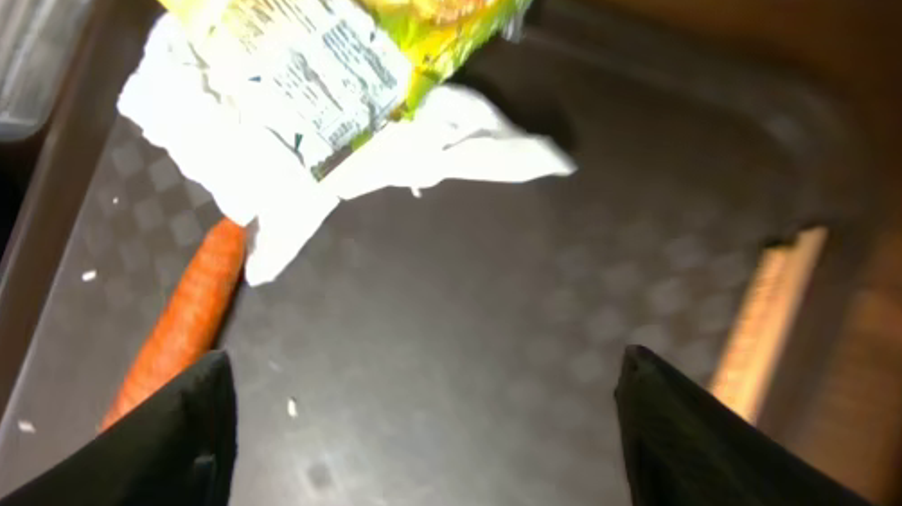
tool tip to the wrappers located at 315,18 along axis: 140mm.
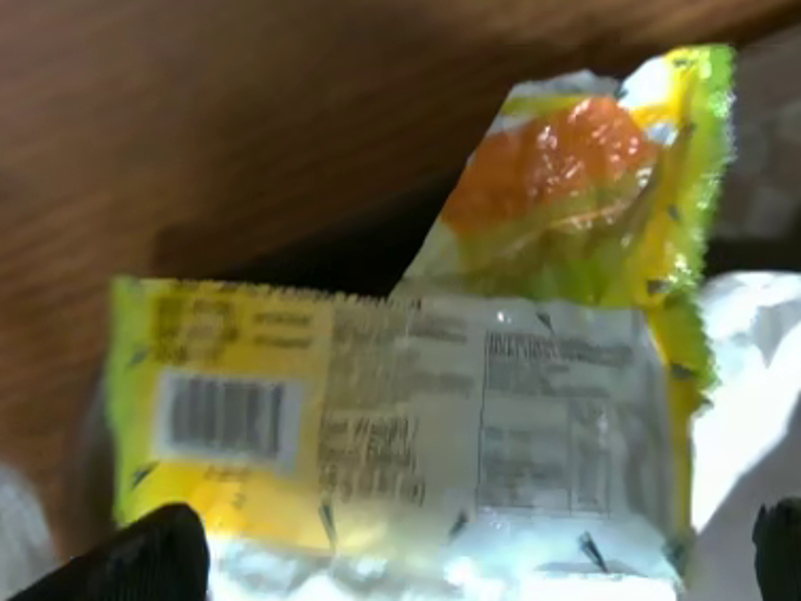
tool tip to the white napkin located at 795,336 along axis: 55mm.
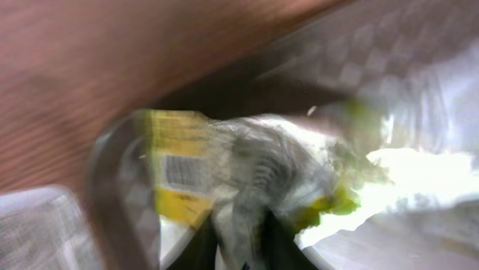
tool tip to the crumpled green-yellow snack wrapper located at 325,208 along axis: 21mm.
